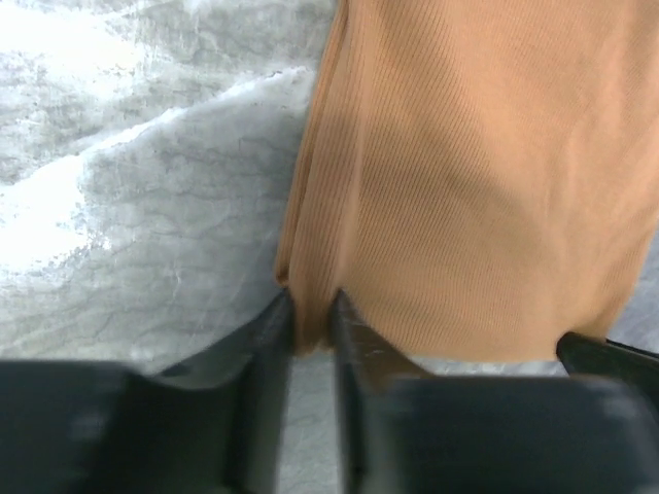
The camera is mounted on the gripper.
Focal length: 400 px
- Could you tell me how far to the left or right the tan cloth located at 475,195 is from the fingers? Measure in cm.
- The side-to-side move that centers the gripper on the tan cloth located at 475,195 is 6.3 centimeters right.
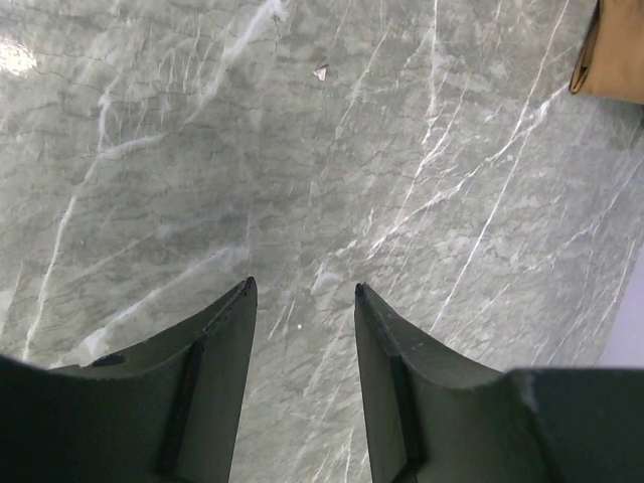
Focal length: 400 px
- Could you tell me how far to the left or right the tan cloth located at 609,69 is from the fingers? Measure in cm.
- The side-to-side move that centers the gripper on the tan cloth located at 609,69 is 25.4 centimeters right.
